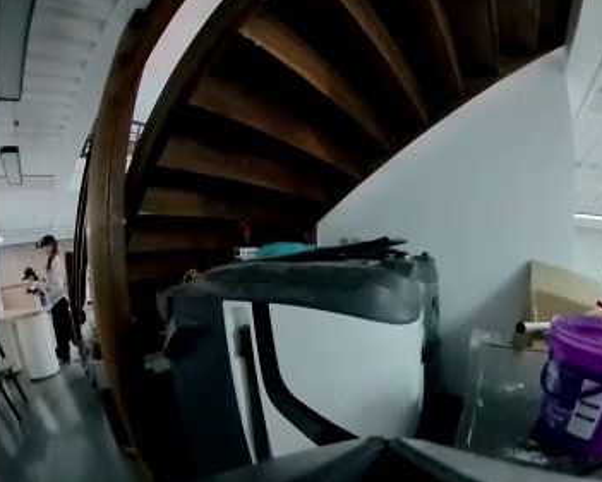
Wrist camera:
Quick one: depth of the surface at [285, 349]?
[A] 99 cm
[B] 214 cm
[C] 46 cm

C

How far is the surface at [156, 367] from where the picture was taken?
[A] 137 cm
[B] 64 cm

A

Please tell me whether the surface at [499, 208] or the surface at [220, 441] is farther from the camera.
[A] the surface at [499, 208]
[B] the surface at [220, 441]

A

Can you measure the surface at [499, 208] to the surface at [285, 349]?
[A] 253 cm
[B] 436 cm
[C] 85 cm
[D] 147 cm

D

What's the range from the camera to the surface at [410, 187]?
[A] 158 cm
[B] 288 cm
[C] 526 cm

A

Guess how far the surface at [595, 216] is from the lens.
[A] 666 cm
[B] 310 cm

B

